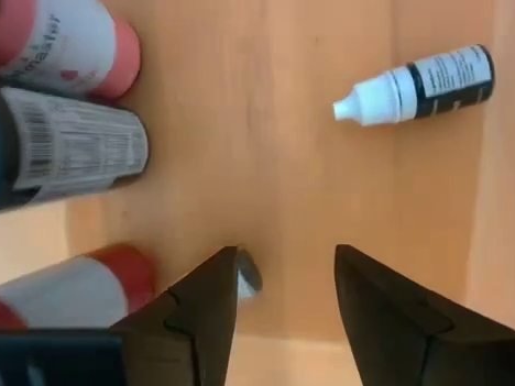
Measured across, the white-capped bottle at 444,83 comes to 0.017 metres.
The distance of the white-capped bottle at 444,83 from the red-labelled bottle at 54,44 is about 0.113 metres.
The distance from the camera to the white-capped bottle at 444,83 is 0.109 metres.
